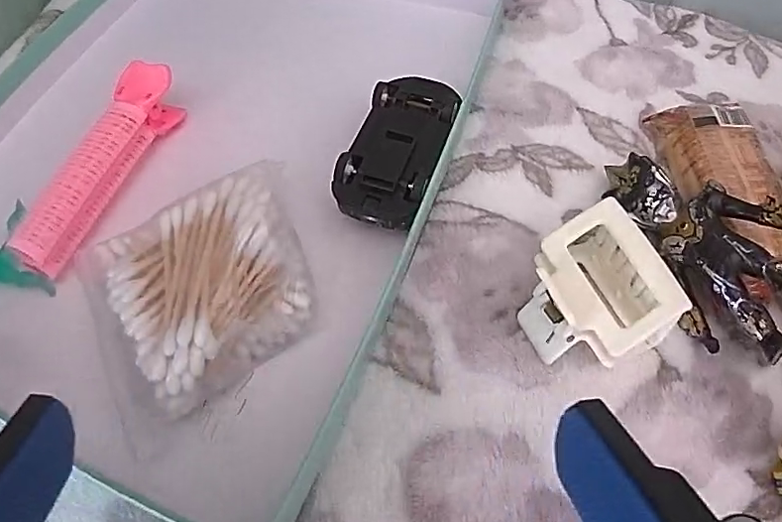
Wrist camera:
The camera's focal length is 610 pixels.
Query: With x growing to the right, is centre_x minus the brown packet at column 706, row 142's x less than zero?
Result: yes
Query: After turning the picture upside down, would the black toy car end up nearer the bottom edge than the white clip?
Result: yes
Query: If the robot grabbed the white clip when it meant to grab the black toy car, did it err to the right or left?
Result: right
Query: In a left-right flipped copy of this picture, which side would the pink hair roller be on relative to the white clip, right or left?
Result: right
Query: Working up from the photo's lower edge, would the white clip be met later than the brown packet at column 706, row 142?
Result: no
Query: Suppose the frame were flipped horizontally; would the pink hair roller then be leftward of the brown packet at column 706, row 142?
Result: no
